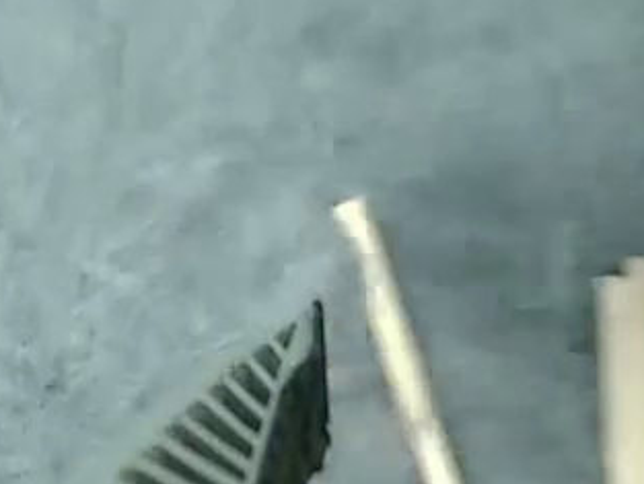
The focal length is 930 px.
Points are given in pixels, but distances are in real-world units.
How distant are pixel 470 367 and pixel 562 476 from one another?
1.13 inches

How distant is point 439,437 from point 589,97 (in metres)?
0.069

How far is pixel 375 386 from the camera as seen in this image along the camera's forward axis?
175 millimetres

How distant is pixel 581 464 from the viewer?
17.6cm

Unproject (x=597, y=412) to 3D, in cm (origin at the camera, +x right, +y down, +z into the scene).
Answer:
(5.3, 3.3, 17.4)

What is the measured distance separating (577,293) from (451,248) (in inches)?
0.99

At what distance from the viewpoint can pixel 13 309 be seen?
0.575 ft

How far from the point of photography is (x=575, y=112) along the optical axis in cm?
16.4

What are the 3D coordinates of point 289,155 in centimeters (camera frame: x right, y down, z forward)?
(-0.6, -1.5, 16.8)

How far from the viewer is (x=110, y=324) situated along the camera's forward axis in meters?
0.175

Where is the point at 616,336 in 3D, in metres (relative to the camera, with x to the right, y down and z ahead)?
(0.055, 0.018, 0.169)

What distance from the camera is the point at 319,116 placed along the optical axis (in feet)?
0.546

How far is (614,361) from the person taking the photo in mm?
169

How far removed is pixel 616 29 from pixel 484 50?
0.94 inches

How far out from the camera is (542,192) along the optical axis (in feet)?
0.547

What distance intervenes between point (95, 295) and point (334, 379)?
1.80 inches

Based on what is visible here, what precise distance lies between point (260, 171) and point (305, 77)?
0.019 m

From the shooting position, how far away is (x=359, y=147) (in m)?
0.167
